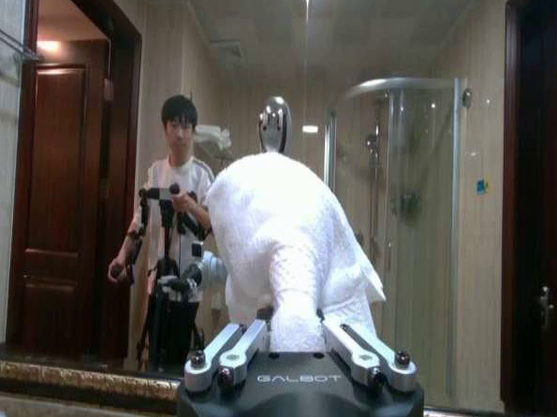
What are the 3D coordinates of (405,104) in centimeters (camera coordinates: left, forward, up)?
(-95.0, 229.7, 58.5)

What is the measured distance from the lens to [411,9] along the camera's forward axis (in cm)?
206.4

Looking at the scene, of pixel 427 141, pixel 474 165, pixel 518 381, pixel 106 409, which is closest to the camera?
pixel 106 409

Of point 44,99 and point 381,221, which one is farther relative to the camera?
point 381,221

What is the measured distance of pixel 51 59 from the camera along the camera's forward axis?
199.2 centimetres

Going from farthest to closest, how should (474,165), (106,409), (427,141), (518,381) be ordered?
(427,141)
(474,165)
(518,381)
(106,409)

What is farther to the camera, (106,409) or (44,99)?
(44,99)

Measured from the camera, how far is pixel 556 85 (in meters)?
1.411

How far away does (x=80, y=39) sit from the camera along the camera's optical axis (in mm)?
1982

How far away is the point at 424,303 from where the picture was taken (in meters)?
2.425

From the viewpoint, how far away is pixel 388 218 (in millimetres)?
2675

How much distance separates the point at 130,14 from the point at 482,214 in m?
2.338

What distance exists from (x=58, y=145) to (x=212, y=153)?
3.271ft

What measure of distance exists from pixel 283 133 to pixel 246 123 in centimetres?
177.1

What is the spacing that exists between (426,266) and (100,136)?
247.6 cm

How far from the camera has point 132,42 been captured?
197.5cm

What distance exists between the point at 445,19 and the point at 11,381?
257.3 centimetres

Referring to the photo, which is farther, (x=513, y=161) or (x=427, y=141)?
(x=427, y=141)

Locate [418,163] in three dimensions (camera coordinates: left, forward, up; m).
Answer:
(-1.212, 2.650, 0.295)

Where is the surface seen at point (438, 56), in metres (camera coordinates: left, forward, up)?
(-1.274, 2.454, 0.909)

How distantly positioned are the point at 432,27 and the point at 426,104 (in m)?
0.397

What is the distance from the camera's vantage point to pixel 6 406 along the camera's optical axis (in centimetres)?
52.0

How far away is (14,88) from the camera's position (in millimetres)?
1192
